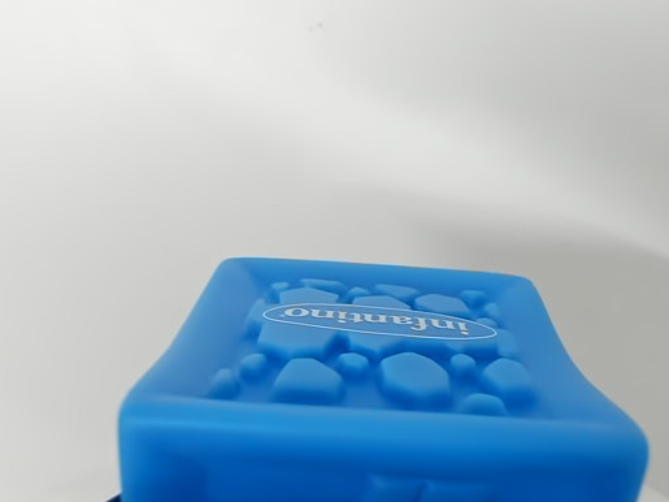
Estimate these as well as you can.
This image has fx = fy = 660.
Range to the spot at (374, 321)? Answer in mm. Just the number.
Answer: 92
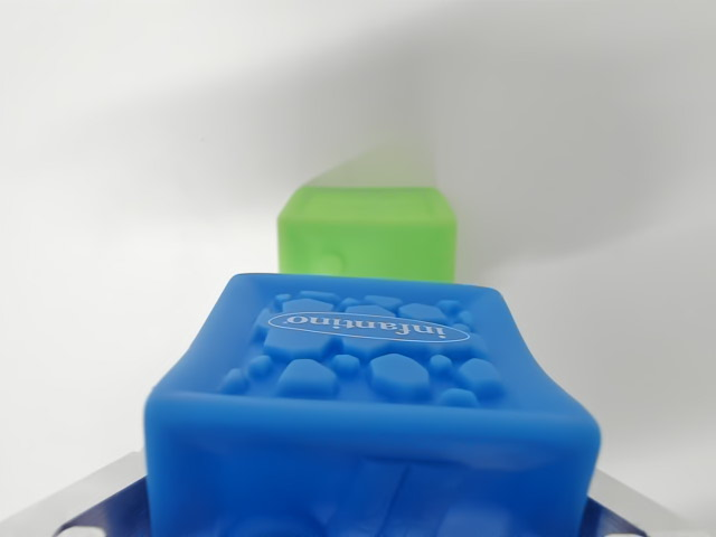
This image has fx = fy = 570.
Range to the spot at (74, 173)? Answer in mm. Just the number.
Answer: 217
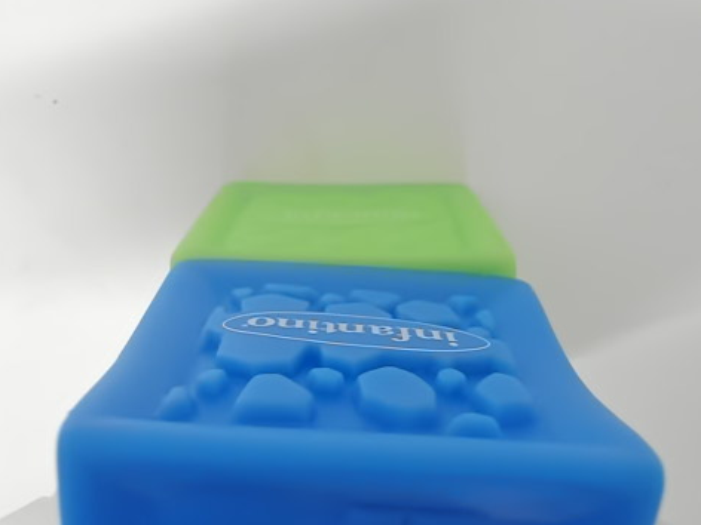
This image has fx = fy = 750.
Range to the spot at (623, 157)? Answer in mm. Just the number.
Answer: 165
